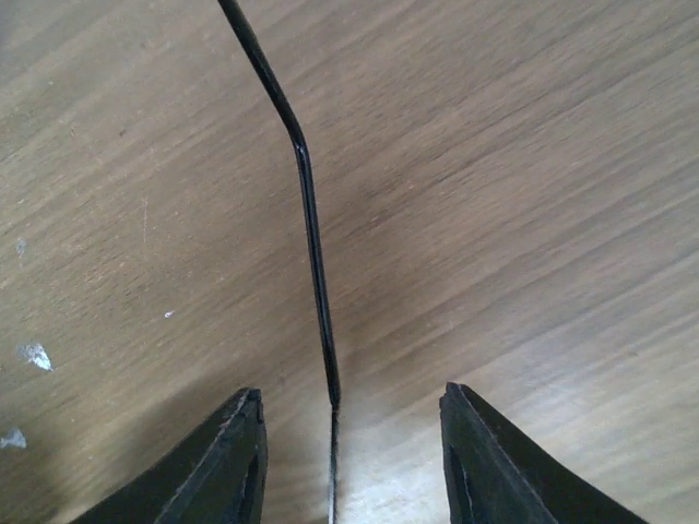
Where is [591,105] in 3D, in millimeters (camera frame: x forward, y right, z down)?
(107, 61, -40)

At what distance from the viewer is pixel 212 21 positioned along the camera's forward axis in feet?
0.373

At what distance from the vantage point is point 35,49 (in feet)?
0.388

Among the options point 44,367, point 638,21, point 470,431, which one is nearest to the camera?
point 470,431

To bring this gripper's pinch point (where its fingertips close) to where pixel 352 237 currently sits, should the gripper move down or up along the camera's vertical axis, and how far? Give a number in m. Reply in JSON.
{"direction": "up", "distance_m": 0.040}

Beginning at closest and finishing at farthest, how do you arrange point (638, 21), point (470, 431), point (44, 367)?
point (470, 431) < point (638, 21) < point (44, 367)

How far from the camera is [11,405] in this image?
0.421 feet

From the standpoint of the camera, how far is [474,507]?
0.079m

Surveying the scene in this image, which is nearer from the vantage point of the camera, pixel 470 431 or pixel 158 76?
pixel 470 431

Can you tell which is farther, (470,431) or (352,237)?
(352,237)

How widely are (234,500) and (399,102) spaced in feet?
0.323

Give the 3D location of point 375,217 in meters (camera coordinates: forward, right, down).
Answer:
(0.114, 0.006, -0.012)

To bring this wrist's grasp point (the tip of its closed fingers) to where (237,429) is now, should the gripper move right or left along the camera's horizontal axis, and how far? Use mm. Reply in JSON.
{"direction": "left", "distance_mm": 21}

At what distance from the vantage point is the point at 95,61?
0.117 metres

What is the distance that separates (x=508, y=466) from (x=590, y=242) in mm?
72

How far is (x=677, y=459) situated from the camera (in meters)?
0.112

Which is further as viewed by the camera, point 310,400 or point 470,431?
point 310,400

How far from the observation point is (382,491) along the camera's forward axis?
0.395 ft

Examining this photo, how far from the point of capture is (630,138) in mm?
107

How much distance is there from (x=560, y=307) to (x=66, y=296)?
0.139 metres

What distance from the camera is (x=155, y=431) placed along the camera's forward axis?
12.5 cm

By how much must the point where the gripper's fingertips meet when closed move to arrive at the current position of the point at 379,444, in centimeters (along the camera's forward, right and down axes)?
(2.4, 0.7, 1.8)

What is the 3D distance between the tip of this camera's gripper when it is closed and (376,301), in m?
0.031

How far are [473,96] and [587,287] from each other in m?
0.058

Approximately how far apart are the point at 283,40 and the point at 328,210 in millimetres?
46

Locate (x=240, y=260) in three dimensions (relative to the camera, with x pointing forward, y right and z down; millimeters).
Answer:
(118, -31, -1)

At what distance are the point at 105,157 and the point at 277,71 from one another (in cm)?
5.4
